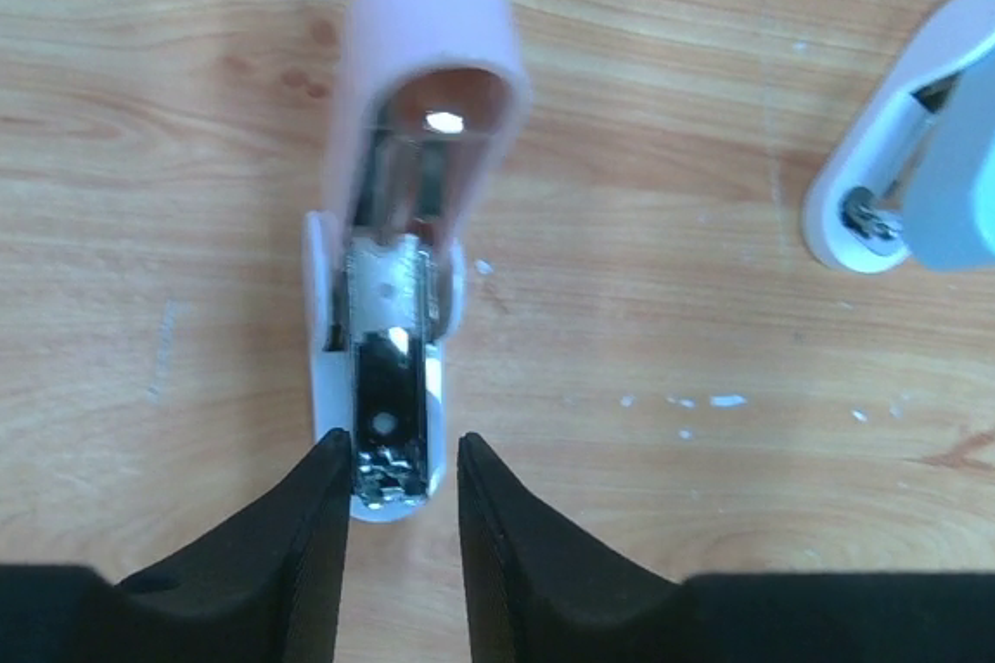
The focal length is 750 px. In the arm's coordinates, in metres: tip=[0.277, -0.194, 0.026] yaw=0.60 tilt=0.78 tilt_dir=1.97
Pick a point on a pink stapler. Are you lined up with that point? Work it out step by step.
Pink stapler: pixel (435, 96)
Spot straight below the gripper: (400, 448)
Error right in the image ≈ -0.006 m (measured in the arm's xy plane; from this camera angle, the point appears right of the landing spot)
Error up in the image ≈ 0.056 m
Image right, in the arm's axes = (cos(yaw), sin(yaw)) = (cos(0.60), sin(0.60)) = (0.825, 0.565)
Image up, in the arm's axes = (-sin(yaw), cos(yaw)) = (-0.565, 0.825)
Move = error right * image right + error up * image up = -0.006 * (0.825, 0.565) + 0.056 * (-0.565, 0.825) = (-0.037, 0.043) m
Goal = tip + move = (0.277, -0.194) + (-0.037, 0.043) = (0.240, -0.151) m
Length of the move = sqrt((-0.037)^2 + 0.043^2) = 0.057 m
Lined up (within 0.02 m)? 0.057 >= 0.02, so no
